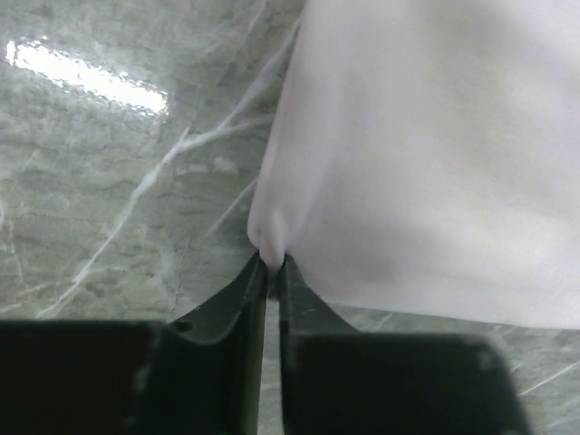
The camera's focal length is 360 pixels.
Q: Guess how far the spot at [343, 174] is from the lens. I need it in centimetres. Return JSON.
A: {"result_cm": 12.9}
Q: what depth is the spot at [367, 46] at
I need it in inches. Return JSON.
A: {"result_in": 4.3}
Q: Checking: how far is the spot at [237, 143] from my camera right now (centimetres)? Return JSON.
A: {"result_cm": 12.3}
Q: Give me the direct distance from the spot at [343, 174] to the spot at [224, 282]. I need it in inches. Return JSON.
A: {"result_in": 2.8}
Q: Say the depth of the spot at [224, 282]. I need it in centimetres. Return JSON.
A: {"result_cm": 15.6}
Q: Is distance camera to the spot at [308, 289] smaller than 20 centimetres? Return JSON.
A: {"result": true}
